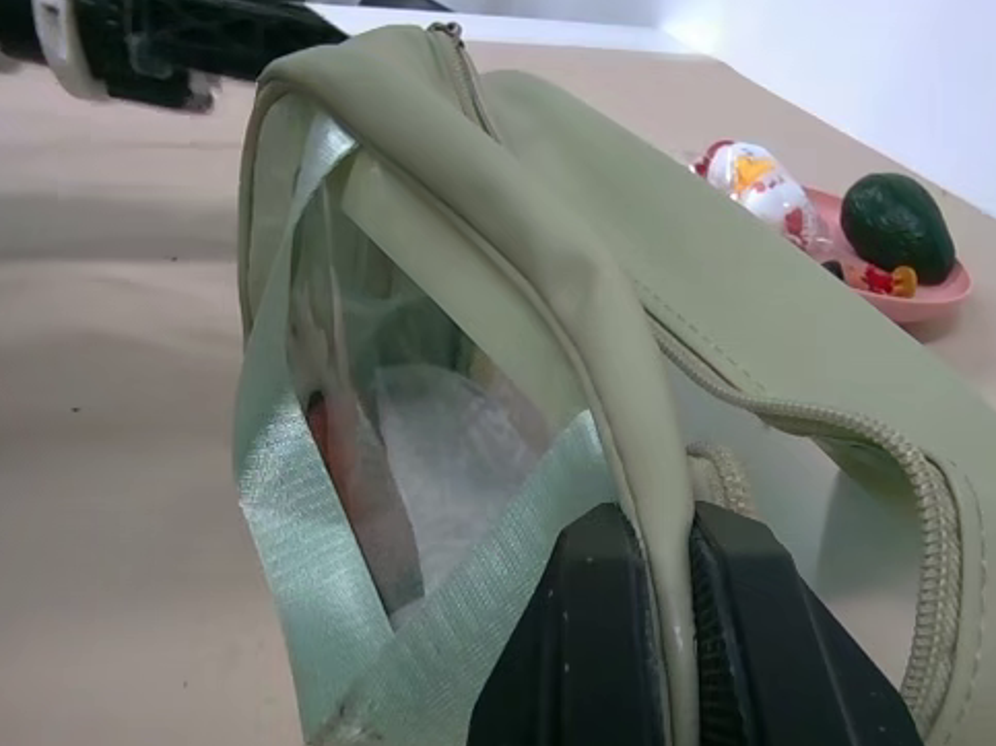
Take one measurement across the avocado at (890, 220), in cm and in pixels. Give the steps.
Real span ≈ 7.9 cm
Edges: (842, 202), (953, 245)
Span in pixels = sqrt((953 - 842)^2 + (245 - 202)^2) = 119 px
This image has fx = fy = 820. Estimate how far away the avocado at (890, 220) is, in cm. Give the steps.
Distance = focal length * real span / span in pixels = 820 * 7.9 / 119 = 54.4 cm
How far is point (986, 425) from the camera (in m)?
0.116
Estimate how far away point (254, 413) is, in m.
0.190
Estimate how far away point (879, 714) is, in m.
0.065
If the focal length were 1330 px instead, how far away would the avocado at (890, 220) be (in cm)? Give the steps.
Distance = focal length * real span / span in pixels = 1330 * 7.9 / 119 = 88.3 cm
